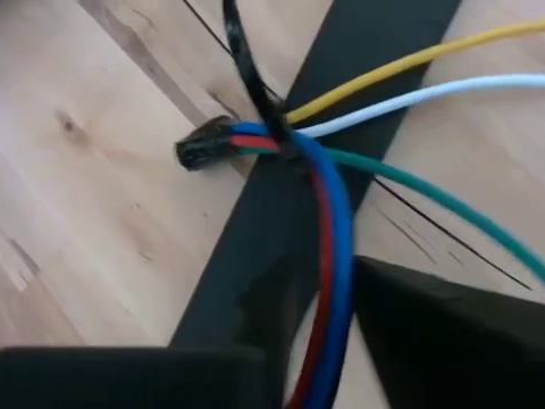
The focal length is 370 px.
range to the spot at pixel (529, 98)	14.6 cm
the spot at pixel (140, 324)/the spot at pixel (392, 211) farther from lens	the spot at pixel (140, 324)
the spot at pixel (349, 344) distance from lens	15.9 cm
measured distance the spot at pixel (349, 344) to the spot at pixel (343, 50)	13.0 cm
